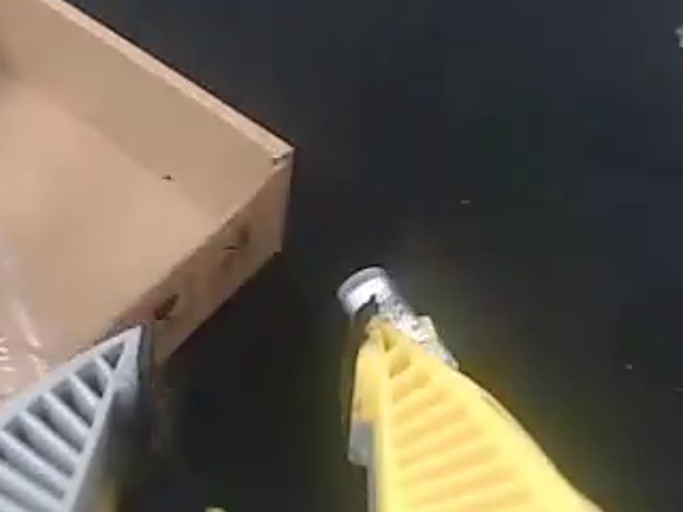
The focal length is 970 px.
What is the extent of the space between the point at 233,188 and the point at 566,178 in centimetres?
13.3

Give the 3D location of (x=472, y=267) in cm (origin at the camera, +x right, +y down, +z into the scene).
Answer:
(4.7, 0.4, 35.7)

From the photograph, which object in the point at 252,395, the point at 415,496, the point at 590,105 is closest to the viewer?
the point at 415,496

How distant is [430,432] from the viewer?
105mm

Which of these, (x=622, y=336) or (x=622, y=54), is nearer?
(x=622, y=336)

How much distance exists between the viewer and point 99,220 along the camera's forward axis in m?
0.35

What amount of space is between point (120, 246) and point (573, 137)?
0.606 ft

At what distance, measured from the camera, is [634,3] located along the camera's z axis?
0.44m

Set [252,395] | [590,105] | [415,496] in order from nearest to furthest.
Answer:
[415,496] < [252,395] < [590,105]

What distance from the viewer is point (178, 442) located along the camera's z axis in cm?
31.0

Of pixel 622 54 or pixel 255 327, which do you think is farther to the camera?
pixel 622 54

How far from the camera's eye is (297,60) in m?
0.41

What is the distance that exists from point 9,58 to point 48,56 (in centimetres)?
2.9

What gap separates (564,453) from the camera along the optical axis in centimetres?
31.9

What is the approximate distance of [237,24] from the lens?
1.374 feet

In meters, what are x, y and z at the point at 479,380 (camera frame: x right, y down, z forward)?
(0.045, 0.041, 0.331)

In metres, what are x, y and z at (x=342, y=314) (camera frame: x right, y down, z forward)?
(0.000, 0.020, 0.340)

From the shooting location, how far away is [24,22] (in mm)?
357

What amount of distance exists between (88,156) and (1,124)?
0.04 meters

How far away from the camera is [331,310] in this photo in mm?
341

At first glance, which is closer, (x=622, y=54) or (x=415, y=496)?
(x=415, y=496)

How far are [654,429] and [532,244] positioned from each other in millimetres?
76

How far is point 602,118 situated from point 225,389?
0.19m
